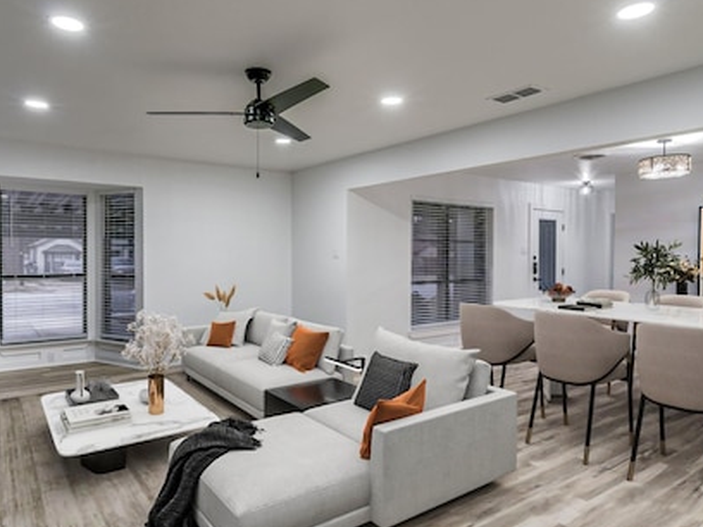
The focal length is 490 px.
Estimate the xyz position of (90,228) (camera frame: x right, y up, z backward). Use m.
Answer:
(-3.37, 0.46, -6.11)

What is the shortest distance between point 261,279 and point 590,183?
5.27 metres

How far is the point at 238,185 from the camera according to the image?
21.7ft

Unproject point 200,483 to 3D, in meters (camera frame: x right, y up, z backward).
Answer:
(-0.73, -1.06, -2.34)

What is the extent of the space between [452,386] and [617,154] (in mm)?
4110

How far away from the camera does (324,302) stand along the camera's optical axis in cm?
658

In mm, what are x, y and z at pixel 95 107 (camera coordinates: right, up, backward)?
(-2090, 1271, -3859)

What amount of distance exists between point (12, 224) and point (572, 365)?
237 inches

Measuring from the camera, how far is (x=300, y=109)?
4045 mm

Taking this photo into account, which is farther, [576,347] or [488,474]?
[576,347]

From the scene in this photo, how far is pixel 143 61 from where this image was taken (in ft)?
9.65

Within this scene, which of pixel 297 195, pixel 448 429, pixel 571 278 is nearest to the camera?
pixel 448 429

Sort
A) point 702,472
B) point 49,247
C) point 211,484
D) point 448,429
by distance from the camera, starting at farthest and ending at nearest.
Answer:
point 49,247 > point 702,472 > point 448,429 > point 211,484

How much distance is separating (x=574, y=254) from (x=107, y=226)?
305 inches

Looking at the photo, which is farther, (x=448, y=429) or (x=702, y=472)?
(x=702, y=472)

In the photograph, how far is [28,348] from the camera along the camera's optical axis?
5636 millimetres

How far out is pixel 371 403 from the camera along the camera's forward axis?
3134mm

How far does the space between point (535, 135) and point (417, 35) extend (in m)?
1.84

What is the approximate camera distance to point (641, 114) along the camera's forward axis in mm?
3564

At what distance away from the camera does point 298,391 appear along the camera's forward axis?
3734 millimetres

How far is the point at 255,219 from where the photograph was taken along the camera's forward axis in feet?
22.3

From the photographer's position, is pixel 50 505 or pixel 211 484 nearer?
pixel 211 484

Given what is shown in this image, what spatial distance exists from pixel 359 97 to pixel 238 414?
280 centimetres
